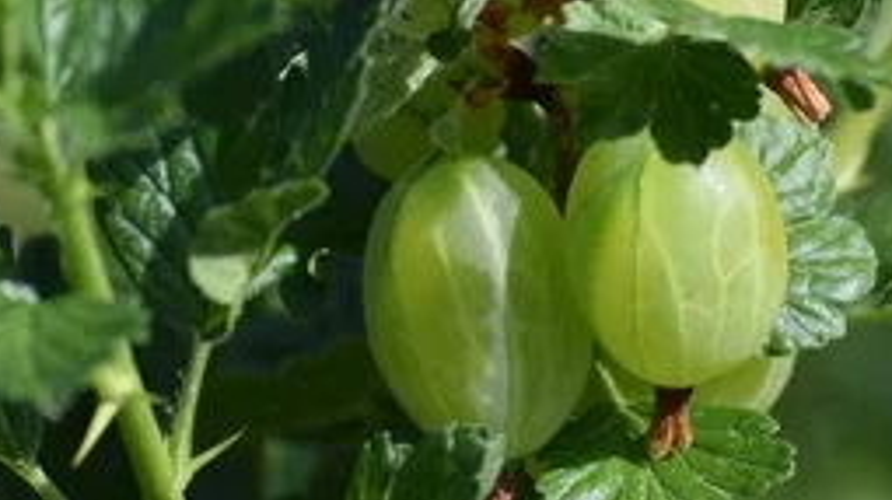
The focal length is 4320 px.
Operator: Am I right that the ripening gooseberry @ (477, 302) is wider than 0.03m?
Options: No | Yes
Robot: No
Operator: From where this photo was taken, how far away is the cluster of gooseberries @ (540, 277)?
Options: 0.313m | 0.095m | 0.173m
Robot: 0.313m
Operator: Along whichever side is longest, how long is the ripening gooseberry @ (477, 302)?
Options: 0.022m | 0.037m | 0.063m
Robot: 0.022m
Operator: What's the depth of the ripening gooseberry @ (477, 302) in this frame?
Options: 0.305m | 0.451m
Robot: 0.305m
